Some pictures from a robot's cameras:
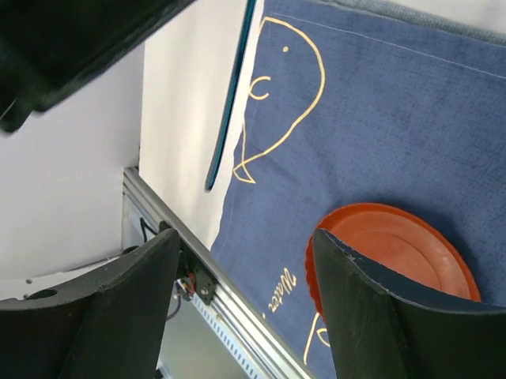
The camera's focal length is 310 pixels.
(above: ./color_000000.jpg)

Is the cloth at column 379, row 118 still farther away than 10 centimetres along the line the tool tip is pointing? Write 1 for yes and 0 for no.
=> 1
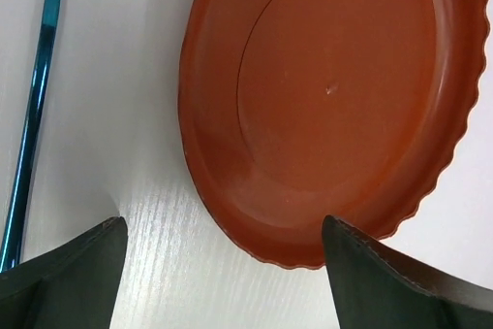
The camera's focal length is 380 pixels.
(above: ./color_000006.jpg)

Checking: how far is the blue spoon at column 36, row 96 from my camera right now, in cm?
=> 12.5 centimetres.
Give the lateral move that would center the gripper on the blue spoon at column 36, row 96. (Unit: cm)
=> Left by 6.2 centimetres.
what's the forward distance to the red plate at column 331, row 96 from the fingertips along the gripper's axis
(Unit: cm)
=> 6.4 centimetres.
